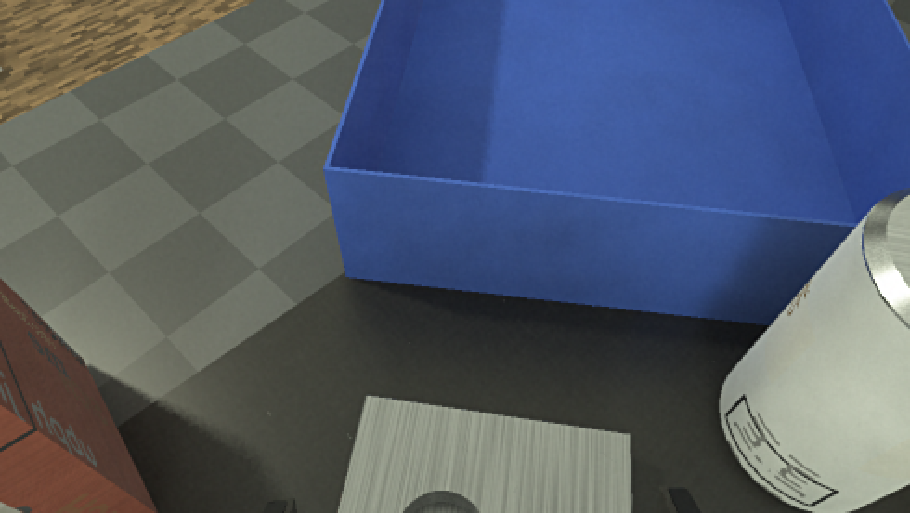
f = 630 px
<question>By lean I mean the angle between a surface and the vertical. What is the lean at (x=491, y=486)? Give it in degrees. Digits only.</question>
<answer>90</answer>
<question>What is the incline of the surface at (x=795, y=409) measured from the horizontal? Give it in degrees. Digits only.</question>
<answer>90</answer>
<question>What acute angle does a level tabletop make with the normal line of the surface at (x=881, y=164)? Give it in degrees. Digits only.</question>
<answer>0</answer>
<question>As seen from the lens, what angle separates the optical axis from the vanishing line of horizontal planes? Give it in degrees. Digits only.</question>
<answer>56</answer>
